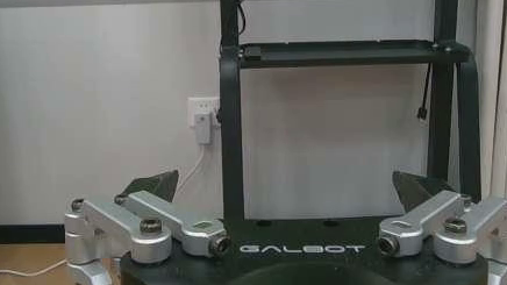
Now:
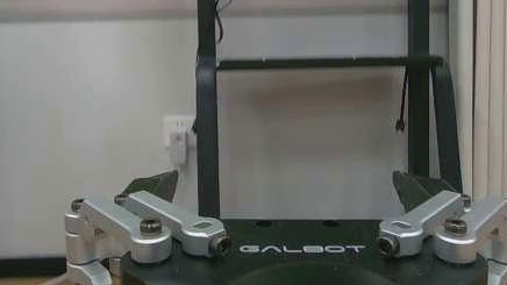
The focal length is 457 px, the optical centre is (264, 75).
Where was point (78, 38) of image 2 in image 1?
[102, 21]
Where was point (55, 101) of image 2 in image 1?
[83, 82]
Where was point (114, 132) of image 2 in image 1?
[141, 111]
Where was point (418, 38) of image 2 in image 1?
[444, 25]
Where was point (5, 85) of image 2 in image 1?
[34, 67]
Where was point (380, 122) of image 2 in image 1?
[402, 104]
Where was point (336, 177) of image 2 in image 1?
[357, 156]
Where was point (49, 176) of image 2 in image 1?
[81, 152]
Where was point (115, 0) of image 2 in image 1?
out of view
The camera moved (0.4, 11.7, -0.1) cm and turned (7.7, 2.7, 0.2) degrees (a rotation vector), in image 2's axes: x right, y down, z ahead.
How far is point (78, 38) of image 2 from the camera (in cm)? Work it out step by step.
Match in image 1: (102, 21)
Lens distortion: small
Without the rotation = (102, 21) rotated by (-7.7, -2.7, -0.2) degrees = (78, 83)
Disparity in y = 83 - 38 = 45 px
Pixels from centre = 83 - 75 = 8 px
Depth = (focal length * move down - pixels from centre * move ahead) / disparity = (457 * 11.7 - 8 * (-0.1)) / 45 = (5346.9 - (-0.8)) / 45 = 5347.7 / 45 = 118.8 cm
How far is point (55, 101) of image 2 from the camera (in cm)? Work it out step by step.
Match in image 1: (83, 82)
Lens distortion: small
Without the rotation = (83, 82) rotated by (-7.7, -2.7, -0.2) degrees = (55, 145)
Disparity in y = 145 - 101 = 44 px
Pixels from centre = 145 - 75 = 70 px
Depth = (focal length * move down - pixels from centre * move ahead) / disparity = (457 * 11.7 - 70 * (-0.1)) / 44 = (5346.9 - (-7)) / 44 = 5353.9 / 44 = 121.7 cm
